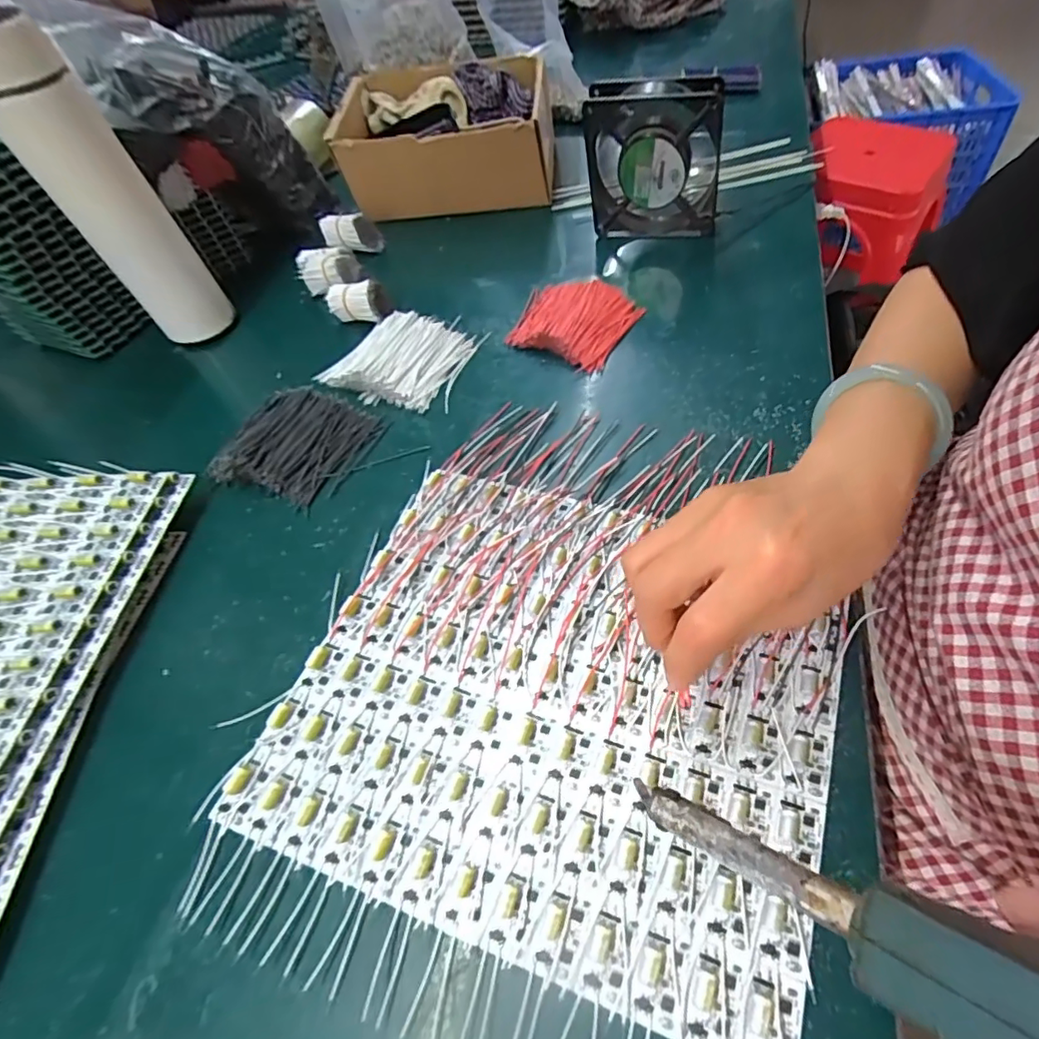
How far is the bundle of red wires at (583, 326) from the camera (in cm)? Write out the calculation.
Edge pixels: (505, 341), (644, 311)
True size ≈ 12.6 cm
Apparent size = √((644 - 505)² + (341 - 311)²) = 142 px
Focal length ≈ 550 px
Depth = focal length · true size / apparent size = 550 · 12.6 / 142 = 48.8 cm
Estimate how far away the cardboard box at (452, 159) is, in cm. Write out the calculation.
Edge pixels: (327, 138), (554, 138)
True size ≈ 25.4 cm
Apparent size = 554 - 327 = 227 px
Depth = focal length · true size / apparent size = 550 · 25.4 / 227 = 61.5 cm
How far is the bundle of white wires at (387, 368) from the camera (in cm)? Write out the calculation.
Edge pixels: (316, 380), (478, 343)
True size ≈ 14.4 cm
Apparent size = √((478 - 316)² + (380 - 343)²) = 166 px
Depth = focal length · true size / apparent size = 550 · 14.4 / 166 = 47.7 cm
